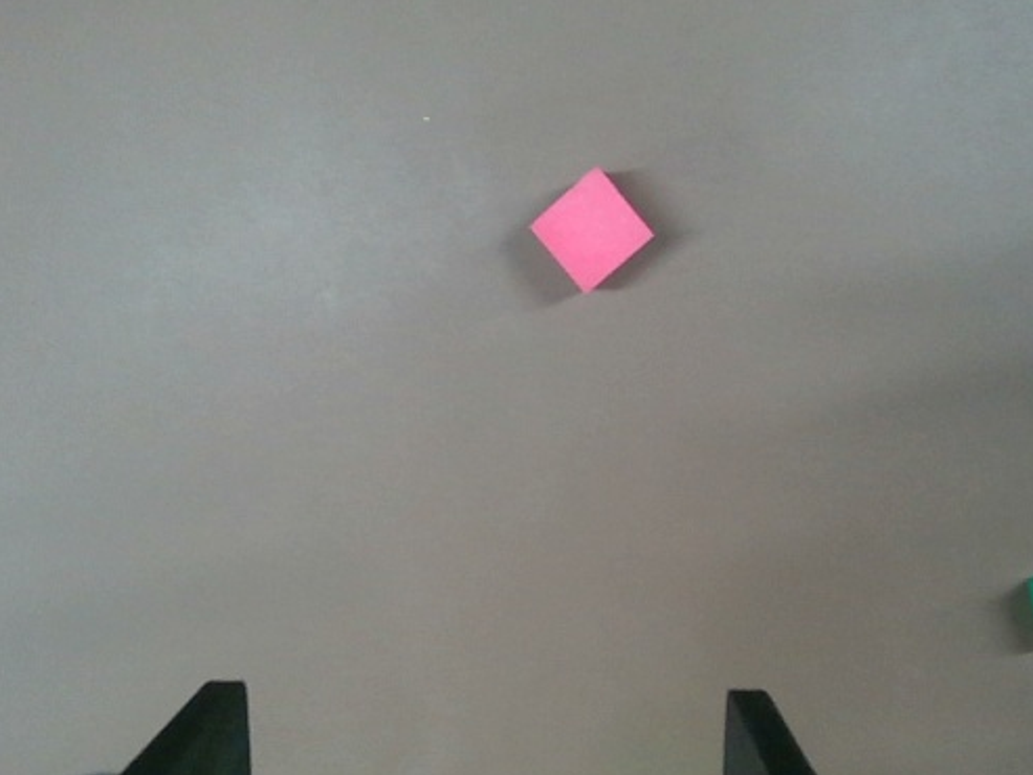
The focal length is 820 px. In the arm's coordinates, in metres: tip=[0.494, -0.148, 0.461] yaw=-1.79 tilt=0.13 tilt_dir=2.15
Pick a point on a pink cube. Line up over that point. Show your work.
Pink cube: pixel (589, 229)
Going straight down, the gripper lands at: (582, 396)
Error right in the picture ~ 0.009 m
Error up in the picture ~ 0.122 m
Picture right, in the arm's axes = (cos(yaw), sin(yaw)) = (cos(-1.79), sin(-1.79)) = (-0.217, -0.976)
Picture up, in the arm's axes = (-sin(yaw), cos(yaw)) = (0.976, -0.217)
Move = error right * picture right + error up * picture up = 0.009 * (-0.217, -0.976) + 0.122 * (0.976, -0.217) = (0.117, -0.035) m
Target = tip + move = (0.494, -0.148) + (0.117, -0.035) = (0.611, -0.183) m
Distance to move = sqrt(0.117**2 + (-0.035)**2) = 0.122 m
Already lined up (within 0.02 m)? 0.122 >= 0.02, so no
